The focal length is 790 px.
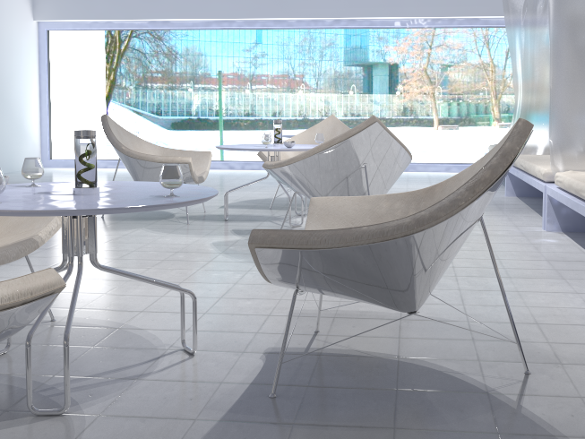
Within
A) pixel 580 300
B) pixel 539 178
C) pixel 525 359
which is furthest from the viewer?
pixel 539 178

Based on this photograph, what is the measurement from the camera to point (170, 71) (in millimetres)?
12377

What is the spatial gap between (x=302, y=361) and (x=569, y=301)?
1.35m

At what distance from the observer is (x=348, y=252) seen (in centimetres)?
200

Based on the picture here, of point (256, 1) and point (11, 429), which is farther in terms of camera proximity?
point (256, 1)

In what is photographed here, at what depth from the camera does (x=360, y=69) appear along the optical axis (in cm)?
1194

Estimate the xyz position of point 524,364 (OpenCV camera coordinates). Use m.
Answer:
(0.69, 0.43, 2.36)

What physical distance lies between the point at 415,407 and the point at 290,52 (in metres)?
10.4

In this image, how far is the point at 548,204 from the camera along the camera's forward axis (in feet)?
16.9

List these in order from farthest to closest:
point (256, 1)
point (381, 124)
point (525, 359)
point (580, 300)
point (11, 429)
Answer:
1. point (256, 1)
2. point (381, 124)
3. point (580, 300)
4. point (525, 359)
5. point (11, 429)

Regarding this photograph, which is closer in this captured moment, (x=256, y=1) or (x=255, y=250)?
(x=255, y=250)

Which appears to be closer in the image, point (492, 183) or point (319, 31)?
point (492, 183)

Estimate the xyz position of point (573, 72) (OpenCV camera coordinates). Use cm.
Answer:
(184, -96, 507)

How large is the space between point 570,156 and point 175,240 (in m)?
2.60

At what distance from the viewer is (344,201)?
2825 millimetres

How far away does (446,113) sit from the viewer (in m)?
11.8

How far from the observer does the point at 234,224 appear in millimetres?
5528

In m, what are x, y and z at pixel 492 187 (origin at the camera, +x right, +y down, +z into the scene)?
(0.54, -0.08, 2.11)

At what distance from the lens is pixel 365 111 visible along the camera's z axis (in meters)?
12.0

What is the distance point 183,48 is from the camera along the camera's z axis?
1230 cm

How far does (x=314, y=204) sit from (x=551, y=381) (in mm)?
1000

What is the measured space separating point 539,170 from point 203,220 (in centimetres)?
239

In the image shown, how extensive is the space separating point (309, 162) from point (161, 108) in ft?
27.3
